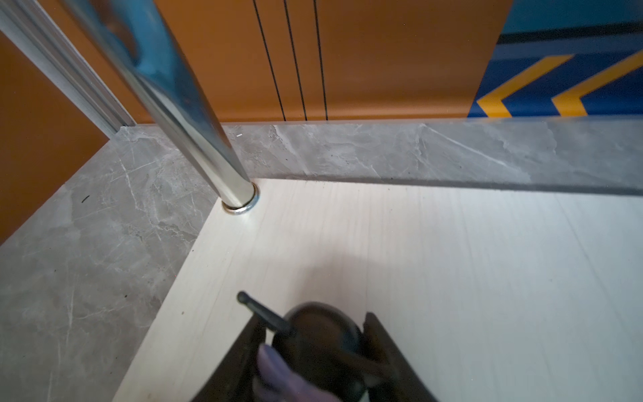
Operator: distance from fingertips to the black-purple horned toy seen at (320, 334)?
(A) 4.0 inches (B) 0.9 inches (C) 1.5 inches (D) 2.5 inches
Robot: (B)
